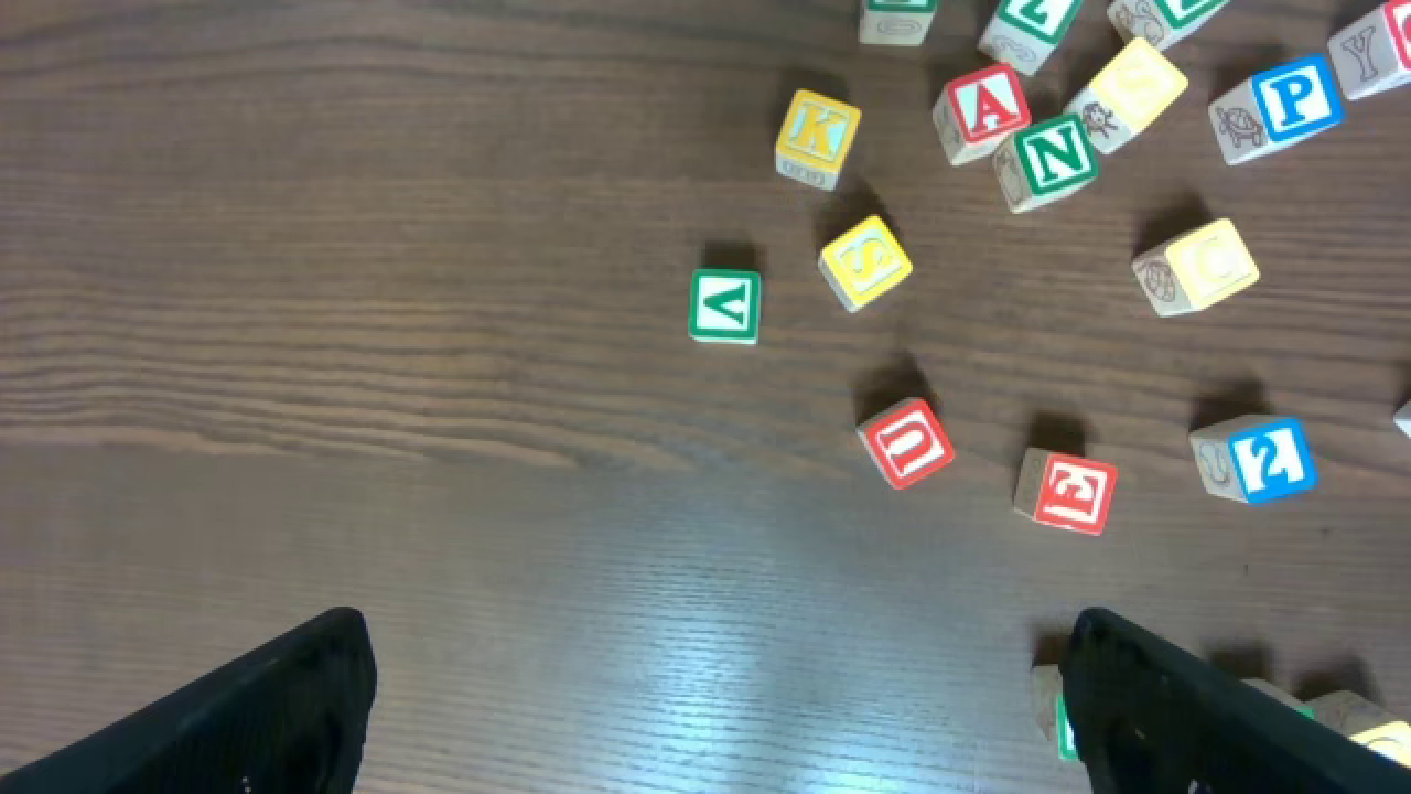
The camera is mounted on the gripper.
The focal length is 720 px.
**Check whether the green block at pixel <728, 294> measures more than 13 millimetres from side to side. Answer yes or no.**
yes

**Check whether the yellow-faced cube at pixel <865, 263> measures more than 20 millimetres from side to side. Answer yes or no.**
yes

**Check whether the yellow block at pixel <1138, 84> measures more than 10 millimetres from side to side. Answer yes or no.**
yes

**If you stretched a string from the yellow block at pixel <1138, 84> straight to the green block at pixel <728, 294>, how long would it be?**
approx. 195 millimetres

